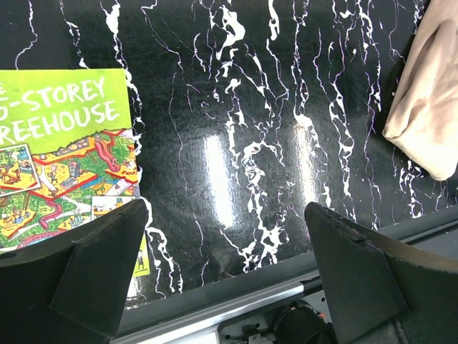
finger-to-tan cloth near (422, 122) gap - 36.3 cm
